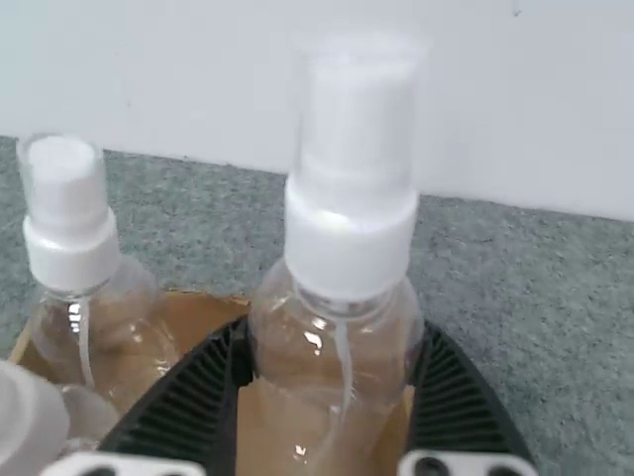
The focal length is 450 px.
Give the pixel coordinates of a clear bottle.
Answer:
(337, 328)

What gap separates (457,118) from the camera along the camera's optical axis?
275 mm

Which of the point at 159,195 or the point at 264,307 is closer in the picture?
the point at 264,307

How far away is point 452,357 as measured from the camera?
0.106 meters

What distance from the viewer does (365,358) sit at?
0.113m

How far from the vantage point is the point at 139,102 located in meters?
0.311

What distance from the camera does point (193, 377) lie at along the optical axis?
9.9 cm

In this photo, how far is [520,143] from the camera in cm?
28.2

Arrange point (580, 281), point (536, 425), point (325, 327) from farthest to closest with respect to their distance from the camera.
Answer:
point (580, 281), point (536, 425), point (325, 327)

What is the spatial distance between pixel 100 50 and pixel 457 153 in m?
0.240

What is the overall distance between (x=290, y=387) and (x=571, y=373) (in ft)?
0.608

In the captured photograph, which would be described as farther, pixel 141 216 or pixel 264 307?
pixel 141 216

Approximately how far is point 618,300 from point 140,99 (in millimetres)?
337

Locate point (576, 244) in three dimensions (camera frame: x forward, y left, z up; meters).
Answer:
(0.299, -0.166, -0.003)

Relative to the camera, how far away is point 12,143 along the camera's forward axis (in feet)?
1.091

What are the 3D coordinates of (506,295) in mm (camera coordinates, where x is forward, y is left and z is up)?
(268, -108, -33)

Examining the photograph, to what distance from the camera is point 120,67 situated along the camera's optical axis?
295mm

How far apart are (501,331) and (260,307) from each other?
0.592 ft
